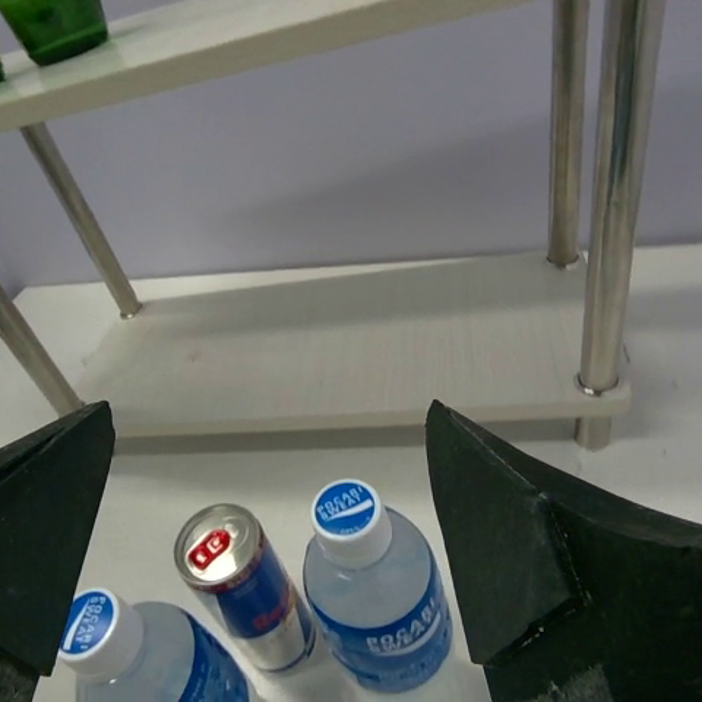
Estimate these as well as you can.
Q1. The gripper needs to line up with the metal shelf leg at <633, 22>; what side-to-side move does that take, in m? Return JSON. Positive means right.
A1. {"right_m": 0.165}

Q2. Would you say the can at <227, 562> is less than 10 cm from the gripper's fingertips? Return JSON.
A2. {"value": false}

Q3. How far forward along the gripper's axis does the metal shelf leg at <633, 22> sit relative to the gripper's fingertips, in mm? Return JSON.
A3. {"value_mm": 205}

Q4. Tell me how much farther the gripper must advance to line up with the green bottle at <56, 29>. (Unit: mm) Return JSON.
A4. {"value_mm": 324}

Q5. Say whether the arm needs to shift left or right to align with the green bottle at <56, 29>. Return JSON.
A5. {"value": "left"}

